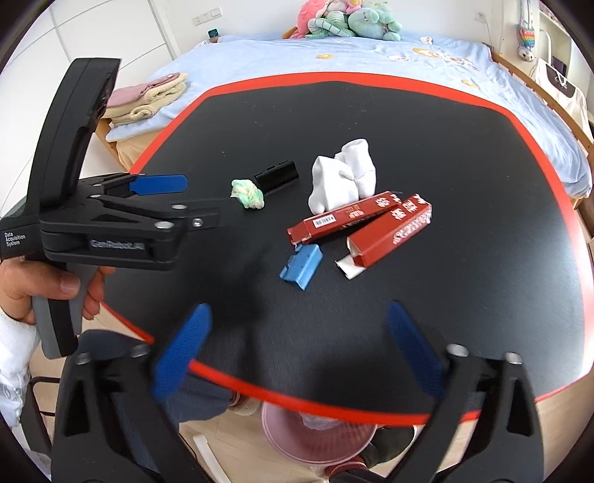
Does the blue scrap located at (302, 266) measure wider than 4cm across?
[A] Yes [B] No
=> B
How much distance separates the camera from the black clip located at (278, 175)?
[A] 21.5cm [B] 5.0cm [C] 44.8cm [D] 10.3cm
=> A
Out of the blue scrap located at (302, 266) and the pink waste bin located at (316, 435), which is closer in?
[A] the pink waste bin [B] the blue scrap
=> B
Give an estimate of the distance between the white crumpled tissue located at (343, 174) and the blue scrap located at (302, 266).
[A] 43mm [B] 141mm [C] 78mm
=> C
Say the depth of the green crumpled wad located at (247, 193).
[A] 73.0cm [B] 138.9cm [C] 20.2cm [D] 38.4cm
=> C
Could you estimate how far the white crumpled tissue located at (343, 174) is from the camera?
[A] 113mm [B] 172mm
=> B
